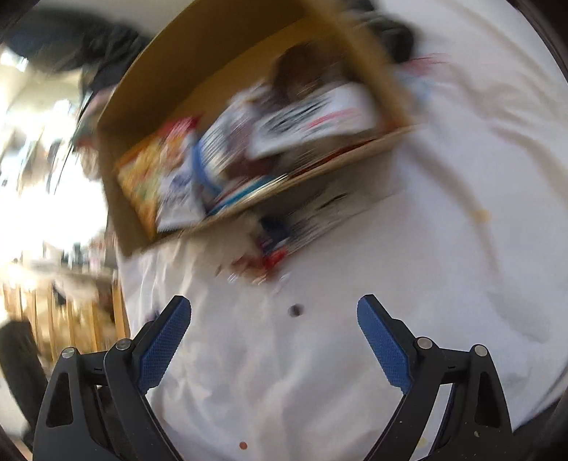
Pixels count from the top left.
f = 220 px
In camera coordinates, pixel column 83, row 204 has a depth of 1826 millimetres.
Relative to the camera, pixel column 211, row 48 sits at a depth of 170 millimetres.
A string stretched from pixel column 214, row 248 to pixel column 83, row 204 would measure 2782 millimetres.
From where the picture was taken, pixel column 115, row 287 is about 1231 millimetres away.
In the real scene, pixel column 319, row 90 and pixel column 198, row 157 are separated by 113 millimetres, point to point.
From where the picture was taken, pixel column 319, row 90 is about 123 millimetres away.
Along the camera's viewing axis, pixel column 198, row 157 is 176 millimetres out.
